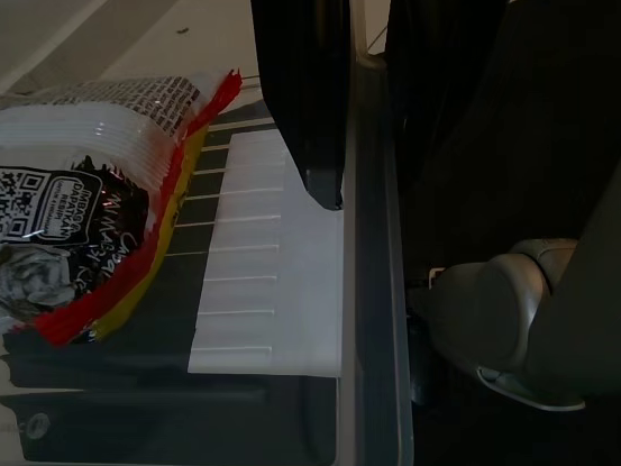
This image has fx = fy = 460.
the point at (x=527, y=255) camera range	0.288m
the point at (x=495, y=279) range from camera	0.297m
more distant: the point at (x=501, y=368) or the point at (x=609, y=364)	The point at (x=501, y=368)
